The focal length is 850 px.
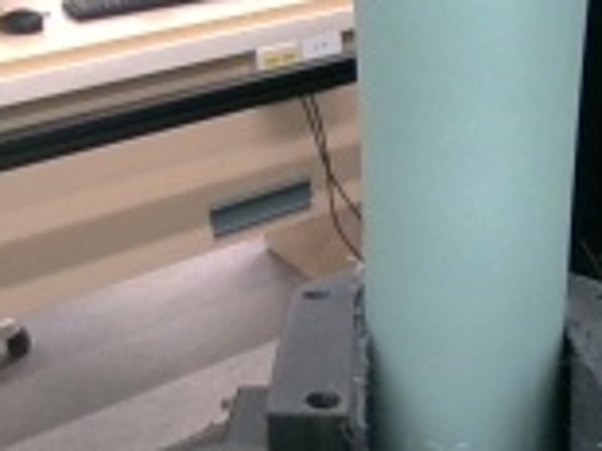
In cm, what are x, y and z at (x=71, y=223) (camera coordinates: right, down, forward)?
(-38.9, 0.0, 148.2)

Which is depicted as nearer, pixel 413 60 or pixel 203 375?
pixel 413 60

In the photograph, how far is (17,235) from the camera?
1.442 metres

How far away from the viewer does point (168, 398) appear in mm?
1780

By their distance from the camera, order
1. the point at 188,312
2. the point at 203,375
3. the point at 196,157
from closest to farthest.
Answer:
the point at 196,157
the point at 203,375
the point at 188,312

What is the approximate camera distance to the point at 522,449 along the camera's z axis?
0.295 ft

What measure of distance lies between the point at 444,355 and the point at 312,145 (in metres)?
1.576

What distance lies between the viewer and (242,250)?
237.6 cm

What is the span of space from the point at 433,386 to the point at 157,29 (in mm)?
1435

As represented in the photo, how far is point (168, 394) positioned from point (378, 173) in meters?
1.761

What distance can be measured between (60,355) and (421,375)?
78.34 inches

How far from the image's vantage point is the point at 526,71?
0.084 m

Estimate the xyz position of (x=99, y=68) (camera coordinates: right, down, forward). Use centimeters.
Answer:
(-31.2, -24.3, 136.9)

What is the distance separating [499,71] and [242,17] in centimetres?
148.1

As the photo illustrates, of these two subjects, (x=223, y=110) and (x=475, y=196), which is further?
(x=223, y=110)

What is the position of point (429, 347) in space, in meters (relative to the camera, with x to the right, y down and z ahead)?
(0.014, 0.013, 0.089)

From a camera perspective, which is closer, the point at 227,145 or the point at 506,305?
the point at 506,305

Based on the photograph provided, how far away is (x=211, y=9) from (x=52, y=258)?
1.751 ft

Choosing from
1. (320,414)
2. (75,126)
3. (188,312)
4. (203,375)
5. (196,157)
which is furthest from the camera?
(188,312)

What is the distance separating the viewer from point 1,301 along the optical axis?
1467 mm

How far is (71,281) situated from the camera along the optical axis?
4.979 feet

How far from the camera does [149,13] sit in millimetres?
1596

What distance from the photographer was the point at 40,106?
4.436 ft
